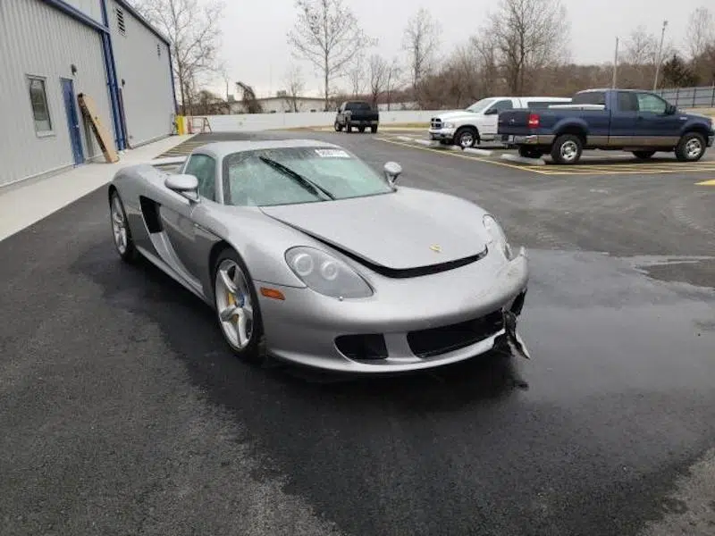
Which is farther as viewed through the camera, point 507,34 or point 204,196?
point 507,34

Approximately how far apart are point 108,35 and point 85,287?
1750 centimetres

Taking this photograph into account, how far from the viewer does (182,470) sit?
2.37 metres

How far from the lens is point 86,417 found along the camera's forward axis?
2771mm

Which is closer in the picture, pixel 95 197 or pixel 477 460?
pixel 477 460

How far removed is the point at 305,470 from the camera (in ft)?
7.77

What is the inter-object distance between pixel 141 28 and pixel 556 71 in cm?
4434

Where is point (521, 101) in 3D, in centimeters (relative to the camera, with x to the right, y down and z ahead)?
(553, -562, 1880)

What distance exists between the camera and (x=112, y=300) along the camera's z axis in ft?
14.7

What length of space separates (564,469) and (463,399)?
660 millimetres

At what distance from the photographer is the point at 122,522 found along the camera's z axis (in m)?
2.06

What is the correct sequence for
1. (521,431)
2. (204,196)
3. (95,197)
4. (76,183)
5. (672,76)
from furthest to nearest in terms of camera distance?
(672,76) → (76,183) → (95,197) → (204,196) → (521,431)

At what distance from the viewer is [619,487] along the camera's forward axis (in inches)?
88.7

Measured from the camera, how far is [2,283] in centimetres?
495

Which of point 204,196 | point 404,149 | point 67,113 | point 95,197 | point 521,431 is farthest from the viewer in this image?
point 404,149

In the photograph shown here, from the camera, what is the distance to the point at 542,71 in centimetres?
5041

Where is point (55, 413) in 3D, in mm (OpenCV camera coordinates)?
(-1526, 735, 2820)

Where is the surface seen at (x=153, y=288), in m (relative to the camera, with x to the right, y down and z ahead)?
(-1.75, 0.17, 4.77)

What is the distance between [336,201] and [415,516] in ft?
7.50

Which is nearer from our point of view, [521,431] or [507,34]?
[521,431]

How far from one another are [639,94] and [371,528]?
14786 mm

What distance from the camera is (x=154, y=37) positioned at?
2944 cm

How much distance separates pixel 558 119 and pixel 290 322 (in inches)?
497
